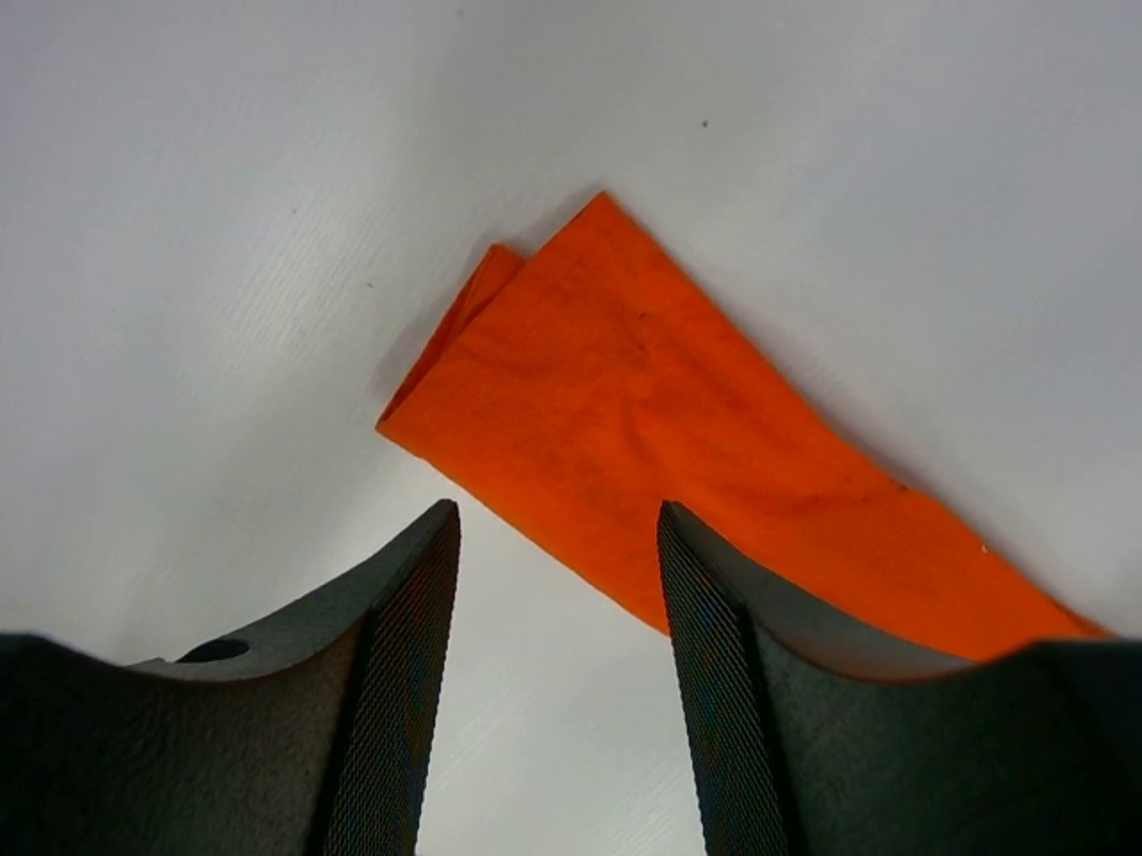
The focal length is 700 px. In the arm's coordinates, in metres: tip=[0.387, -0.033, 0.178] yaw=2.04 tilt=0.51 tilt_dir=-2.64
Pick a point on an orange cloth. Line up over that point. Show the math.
Orange cloth: pixel (580, 387)
Where the gripper would land: (567, 344)
Offset right in the image ≈ 0.006 m
Offset up in the image ≈ -0.020 m
Image right, in the arm's axes = (cos(yaw), sin(yaw)) = (cos(2.04), sin(2.04)) = (-0.452, 0.892)
Image up, in the arm's axes = (-sin(yaw), cos(yaw)) = (-0.892, -0.452)
Move = offset right × image right + offset up × image up = 0.006 × (-0.452, 0.892) + (-0.020) × (-0.892, -0.452) = (0.015, 0.014) m
Target = tip + move = (0.387, -0.033) + (0.015, 0.014) = (0.402, -0.019) m
Distance to move = √(0.015² + 0.014²) = 0.021 m
Lined up before moving (within 0.02 m)? 0.021 ≥ 0.02, so no
